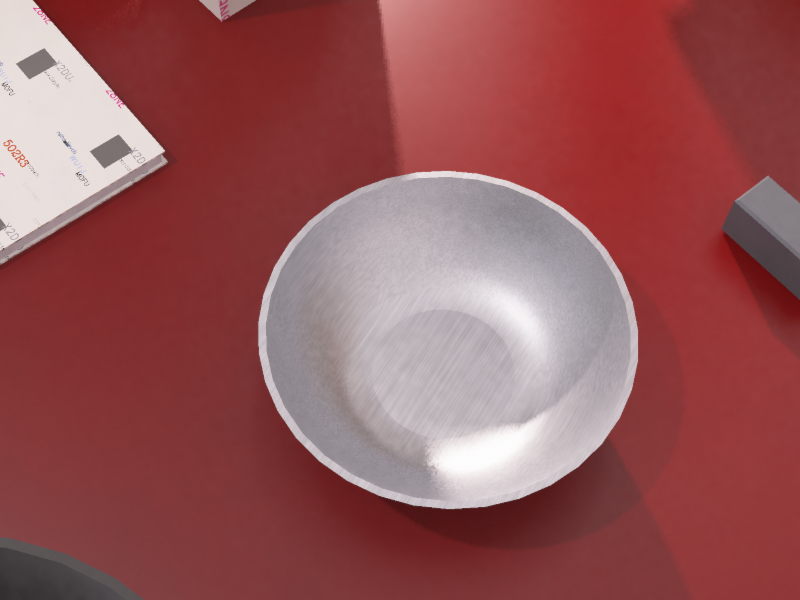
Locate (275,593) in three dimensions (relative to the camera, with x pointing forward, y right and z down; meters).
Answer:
(0.464, -0.048, 0.114)

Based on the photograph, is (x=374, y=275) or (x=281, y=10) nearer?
(x=374, y=275)

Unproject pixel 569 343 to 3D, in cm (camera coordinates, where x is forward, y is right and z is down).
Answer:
(50.2, 7.1, 1.8)

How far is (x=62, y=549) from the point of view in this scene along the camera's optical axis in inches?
18.54

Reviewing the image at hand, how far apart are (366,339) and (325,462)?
0.084 metres

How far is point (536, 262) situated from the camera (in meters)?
0.513

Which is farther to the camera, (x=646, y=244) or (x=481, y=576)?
(x=646, y=244)

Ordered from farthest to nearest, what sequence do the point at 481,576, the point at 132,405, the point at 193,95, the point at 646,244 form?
1. the point at 193,95
2. the point at 646,244
3. the point at 132,405
4. the point at 481,576

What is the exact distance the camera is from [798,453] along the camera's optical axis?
49.6cm

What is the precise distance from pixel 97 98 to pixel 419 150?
0.155 metres

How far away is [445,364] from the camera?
20.02 inches

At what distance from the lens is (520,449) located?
1.586 ft

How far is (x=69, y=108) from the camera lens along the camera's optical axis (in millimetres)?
565

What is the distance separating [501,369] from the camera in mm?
508

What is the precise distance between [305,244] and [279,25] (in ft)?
0.533

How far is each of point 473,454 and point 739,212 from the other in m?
0.163

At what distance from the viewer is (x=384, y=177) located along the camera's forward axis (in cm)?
56.0

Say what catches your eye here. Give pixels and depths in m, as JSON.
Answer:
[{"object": "bowl", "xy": [448, 339], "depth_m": 0.514}]
